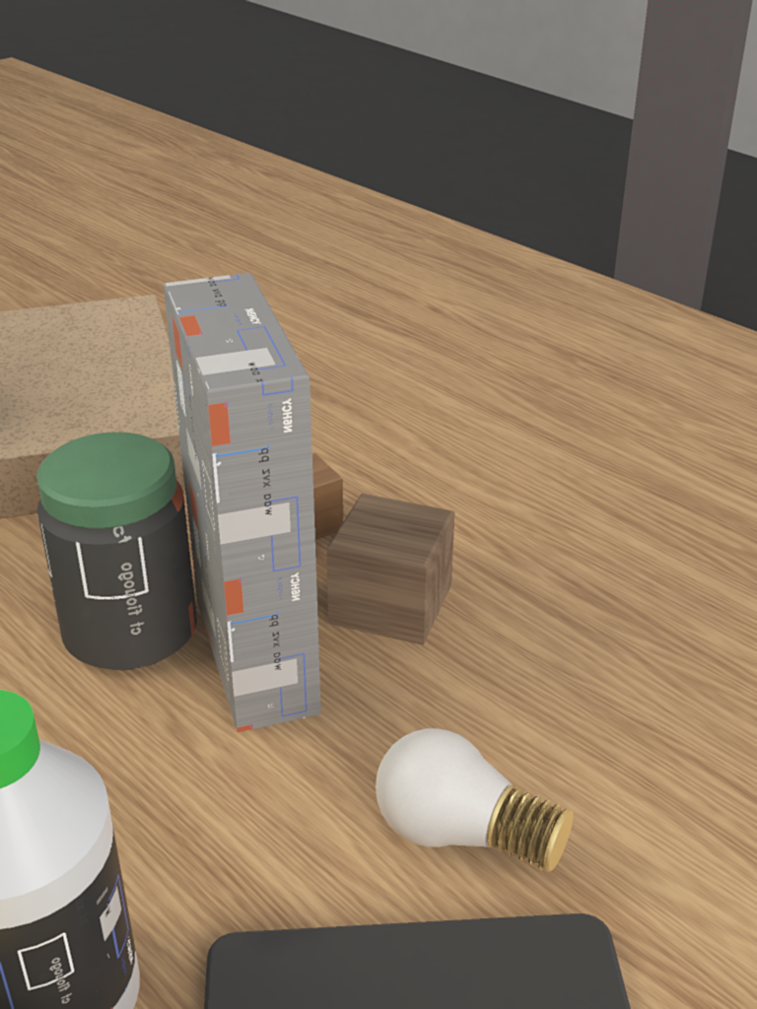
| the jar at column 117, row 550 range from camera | 528 mm |
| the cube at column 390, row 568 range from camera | 568 mm |
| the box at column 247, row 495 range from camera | 471 mm |
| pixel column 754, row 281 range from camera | 2625 mm |
